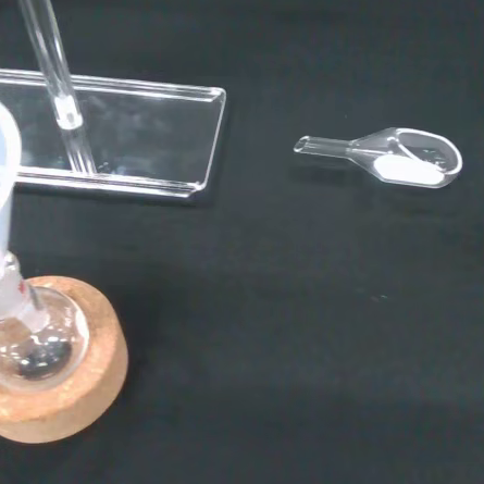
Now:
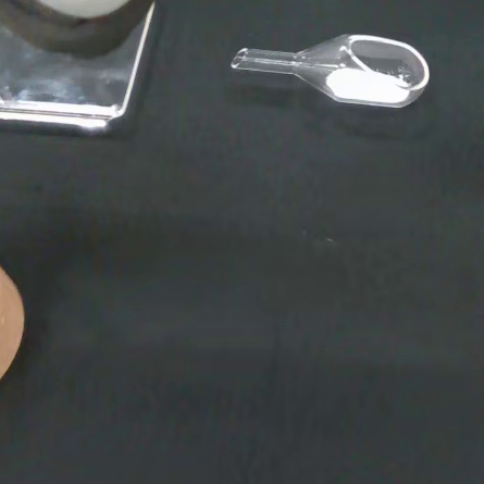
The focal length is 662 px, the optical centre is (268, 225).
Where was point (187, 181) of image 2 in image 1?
[260, 244]
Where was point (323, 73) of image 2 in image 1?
[372, 158]
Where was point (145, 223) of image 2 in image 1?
[225, 279]
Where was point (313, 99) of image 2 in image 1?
[361, 179]
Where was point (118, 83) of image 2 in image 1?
[198, 162]
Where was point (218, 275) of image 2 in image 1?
[289, 324]
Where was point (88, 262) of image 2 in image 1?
[179, 310]
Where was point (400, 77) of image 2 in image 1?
[436, 163]
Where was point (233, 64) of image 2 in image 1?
[296, 149]
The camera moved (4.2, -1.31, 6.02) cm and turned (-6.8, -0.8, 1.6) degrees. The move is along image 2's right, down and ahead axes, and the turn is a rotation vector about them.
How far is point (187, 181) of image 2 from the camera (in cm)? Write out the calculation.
In image 1: (260, 244)
Lens distortion: small
Without the rotation = (260, 244) rotated by (6.8, 0.8, -1.6) degrees = (269, 165)
Shift in x = 269 - 187 = 82 px
Pixels from centre = 269 - 268 = 1 px
Depth = (focal length × move right - pixels from centre × move ahead) / shift = (662 × 4.2 - 1 × 6.02) / 82 = (2780.4 - 6.02) / 82 = 2774.38 / 82 = 33.8 cm
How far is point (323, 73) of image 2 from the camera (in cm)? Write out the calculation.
In image 1: (372, 158)
Lens distortion: small
Without the rotation = (372, 158) rotated by (6.8, 0.8, -1.6) degrees = (381, 74)
Shift in x = 381 - 323 = 58 px
Pixels from centre = 381 - 268 = 113 px
Depth = (focal length × move right - pixels from centre × move ahead) / shift = (662 × 4.2 - 113 × 6.02) / 58 = (2780.4 - 680.26) / 58 = 2100.14 / 58 = 36.2 cm
